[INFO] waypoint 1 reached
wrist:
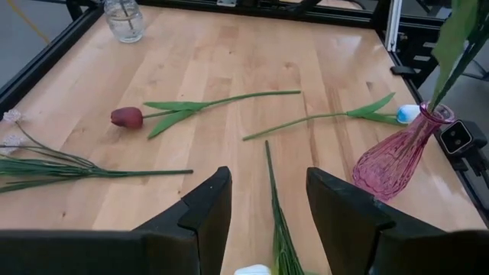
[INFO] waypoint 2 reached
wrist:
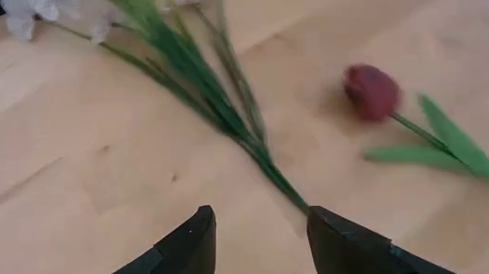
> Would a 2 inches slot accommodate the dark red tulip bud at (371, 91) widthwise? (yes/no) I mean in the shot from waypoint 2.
Yes.
